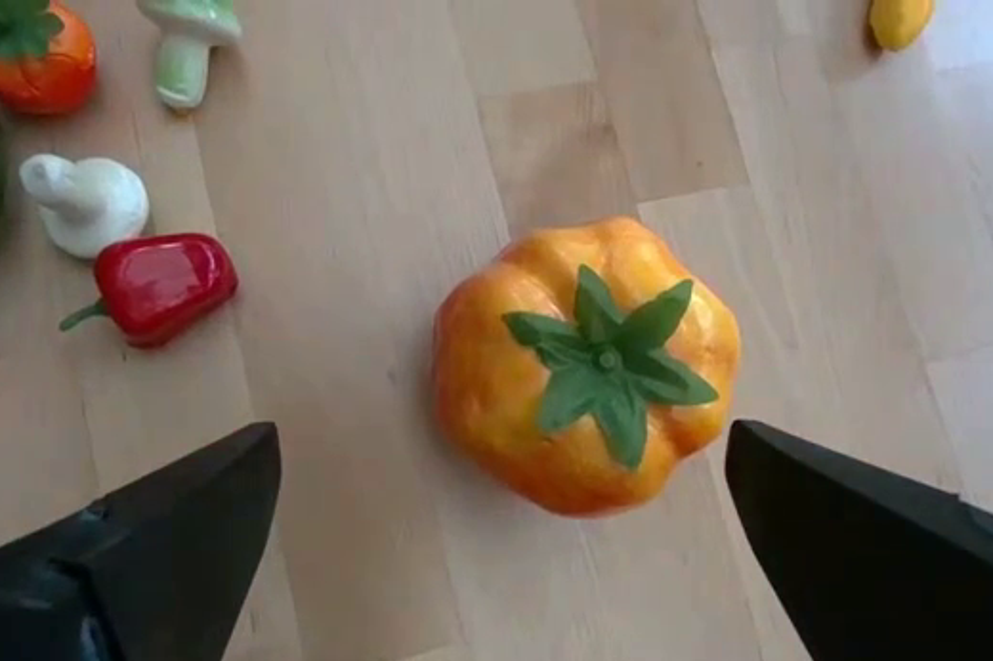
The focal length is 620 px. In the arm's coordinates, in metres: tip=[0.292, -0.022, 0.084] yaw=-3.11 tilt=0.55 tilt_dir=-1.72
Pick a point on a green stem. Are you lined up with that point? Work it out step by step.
Green stem: pixel (587, 363)
Spot straight below the gripper: (464, 454)
Error right in the image: about 0.027 m
Error up in the image: about 0.021 m
Image right, in the arm's axes = (cos(yaw), sin(yaw)) = (cos(-3.11), sin(-3.11)) = (-1.000, -0.032)
Image up, in the arm's axes = (-sin(yaw), cos(yaw)) = (0.032, -1.000)
Move = error right * image right + error up * image up = 0.027 * (-1.000, -0.032) + 0.021 * (0.032, -1.000) = (-0.026, -0.022) m
Goal = tip + move = (0.292, -0.022) + (-0.026, -0.022) = (0.266, -0.044) m
Length of the move = sqrt((-0.026)^2 + (-0.022)^2) = 0.034 m
Lined up (within 0.02 m)? 0.034 >= 0.02, so no
